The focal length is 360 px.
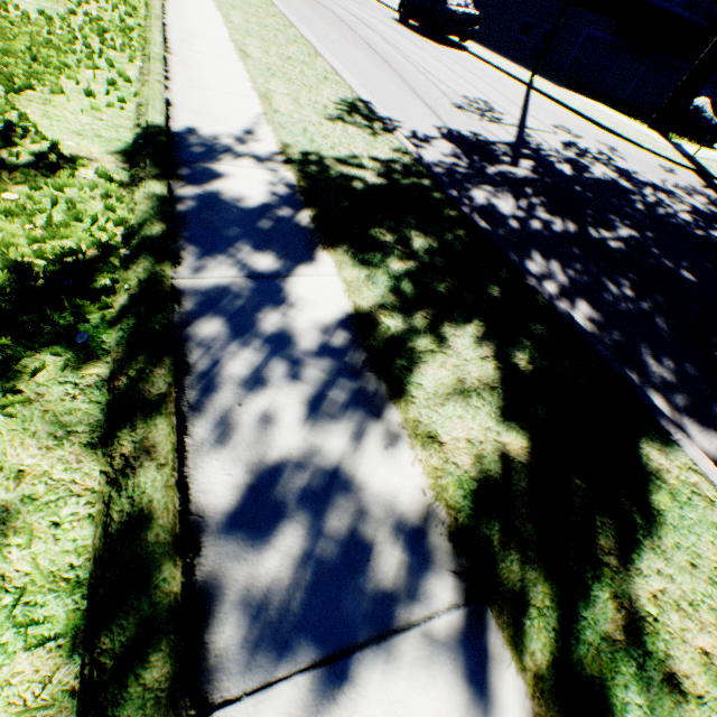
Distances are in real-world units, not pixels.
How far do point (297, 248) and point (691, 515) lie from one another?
321 cm

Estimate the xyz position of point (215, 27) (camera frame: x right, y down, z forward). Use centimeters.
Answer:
(-294, -681, 737)

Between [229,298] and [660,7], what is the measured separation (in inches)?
1066

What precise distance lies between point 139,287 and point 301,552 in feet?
6.19

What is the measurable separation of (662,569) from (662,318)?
3.09 metres

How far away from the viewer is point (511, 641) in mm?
1489

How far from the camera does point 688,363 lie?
11.3 ft

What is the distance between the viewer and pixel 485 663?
1424 millimetres

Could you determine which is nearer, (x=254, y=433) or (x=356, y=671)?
(x=356, y=671)

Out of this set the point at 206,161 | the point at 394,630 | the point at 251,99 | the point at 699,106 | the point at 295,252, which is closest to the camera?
the point at 394,630

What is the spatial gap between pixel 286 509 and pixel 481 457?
3.66ft

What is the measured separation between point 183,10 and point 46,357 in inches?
379

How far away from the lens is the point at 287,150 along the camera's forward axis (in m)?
4.18

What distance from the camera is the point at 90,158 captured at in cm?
329

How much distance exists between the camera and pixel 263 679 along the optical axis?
1.24 meters

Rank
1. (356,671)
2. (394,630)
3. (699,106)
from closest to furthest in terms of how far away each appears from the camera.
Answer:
(356,671), (394,630), (699,106)

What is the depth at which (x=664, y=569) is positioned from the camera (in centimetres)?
186

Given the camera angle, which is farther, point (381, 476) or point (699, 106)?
point (699, 106)

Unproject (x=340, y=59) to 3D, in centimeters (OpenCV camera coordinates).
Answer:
(-45, -725, 870)

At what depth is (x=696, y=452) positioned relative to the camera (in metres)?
2.50

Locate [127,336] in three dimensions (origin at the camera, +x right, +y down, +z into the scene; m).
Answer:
(-1.34, -0.13, 2.07)

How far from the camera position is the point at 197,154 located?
3.63 metres

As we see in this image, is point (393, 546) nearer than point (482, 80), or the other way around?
point (393, 546)
